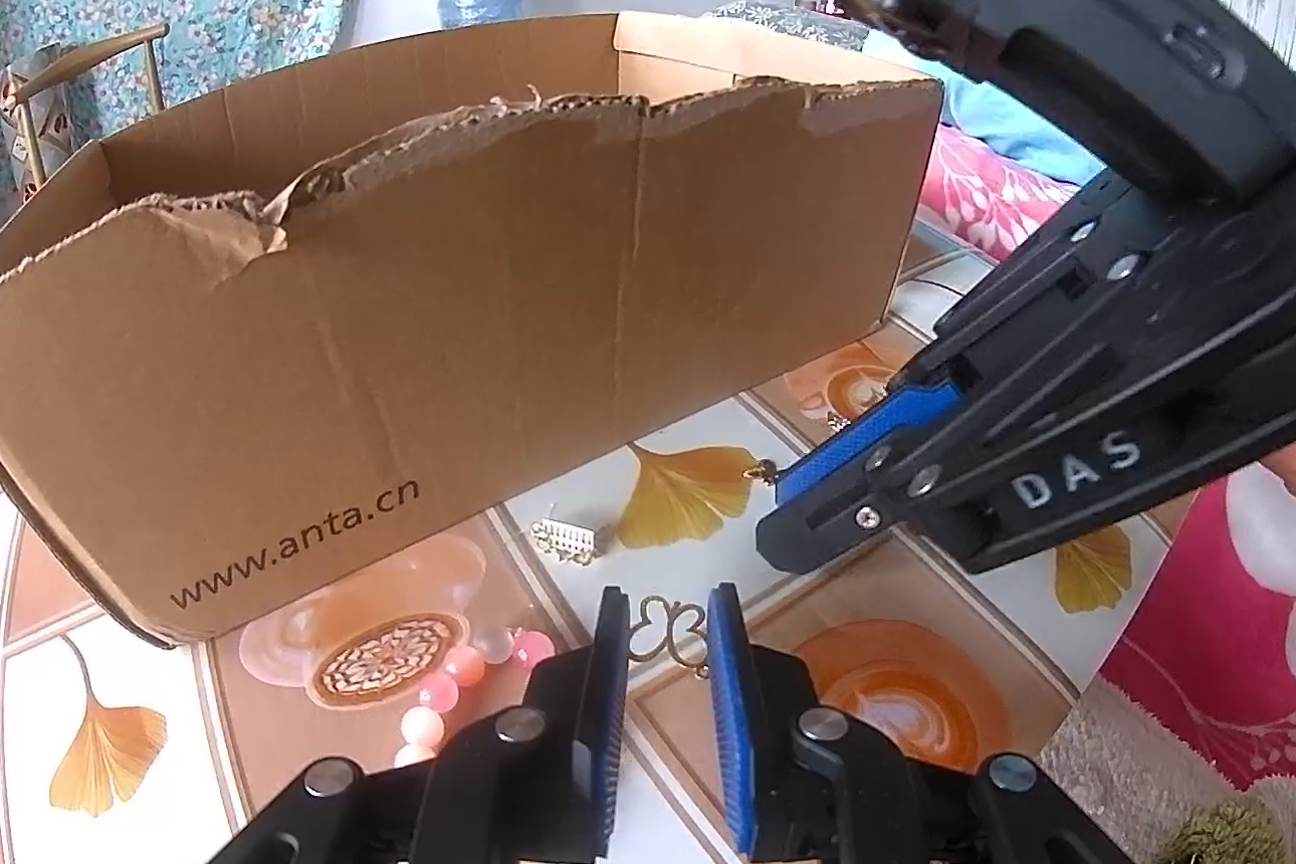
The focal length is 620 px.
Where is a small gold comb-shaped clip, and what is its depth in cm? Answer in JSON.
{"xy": [571, 544], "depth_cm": 17.3}
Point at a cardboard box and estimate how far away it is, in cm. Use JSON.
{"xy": [236, 367], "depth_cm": 10.4}
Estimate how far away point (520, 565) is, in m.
0.168
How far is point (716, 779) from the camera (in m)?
0.129
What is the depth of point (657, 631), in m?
0.156
